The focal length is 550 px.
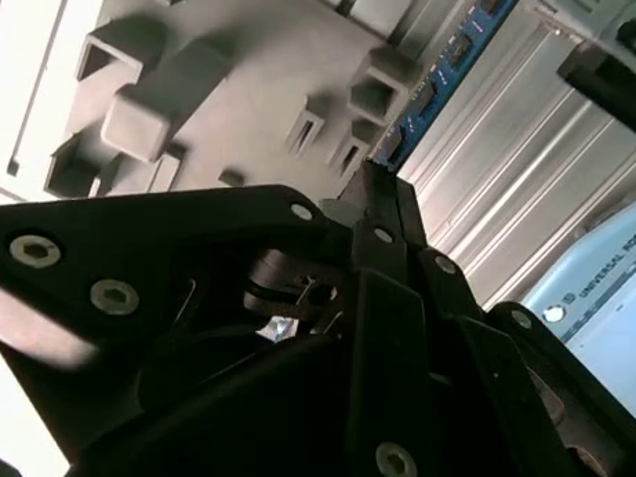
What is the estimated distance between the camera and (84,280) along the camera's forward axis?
2.97 inches

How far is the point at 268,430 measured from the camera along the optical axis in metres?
0.07

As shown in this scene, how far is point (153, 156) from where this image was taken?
266 mm

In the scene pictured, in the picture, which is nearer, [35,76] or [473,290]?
[35,76]

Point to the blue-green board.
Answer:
(461, 43)

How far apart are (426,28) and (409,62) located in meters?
0.03

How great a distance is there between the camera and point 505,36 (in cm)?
35.7

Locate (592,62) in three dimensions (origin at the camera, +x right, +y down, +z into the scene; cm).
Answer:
(11.5, -7.4, 22.3)

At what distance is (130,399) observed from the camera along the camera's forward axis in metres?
0.07

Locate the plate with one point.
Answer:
(221, 36)

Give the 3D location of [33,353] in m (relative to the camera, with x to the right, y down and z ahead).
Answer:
(-0.037, 0.015, 0.072)

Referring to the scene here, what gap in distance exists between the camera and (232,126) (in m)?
0.40

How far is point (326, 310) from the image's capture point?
11.5 centimetres

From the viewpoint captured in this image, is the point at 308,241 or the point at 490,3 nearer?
the point at 308,241

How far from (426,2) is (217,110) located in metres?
0.16

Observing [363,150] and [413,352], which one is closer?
[413,352]

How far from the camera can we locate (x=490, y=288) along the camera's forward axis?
46.5 centimetres

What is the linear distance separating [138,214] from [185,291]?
0.054 feet

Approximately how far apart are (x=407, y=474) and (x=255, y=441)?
0.063ft
